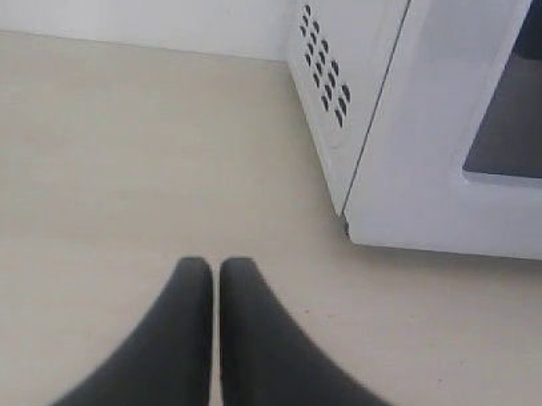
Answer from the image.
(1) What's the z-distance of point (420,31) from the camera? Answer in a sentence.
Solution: I'd say 347 mm.
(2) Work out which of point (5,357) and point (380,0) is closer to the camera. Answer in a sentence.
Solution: Point (5,357) is nearer.
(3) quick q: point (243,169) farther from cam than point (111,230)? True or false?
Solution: true
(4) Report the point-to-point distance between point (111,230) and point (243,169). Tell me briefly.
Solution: About 125 mm apart.
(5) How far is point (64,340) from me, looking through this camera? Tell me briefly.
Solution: 341 mm or so.
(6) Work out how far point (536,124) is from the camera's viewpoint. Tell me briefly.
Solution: 387 mm, roughly.
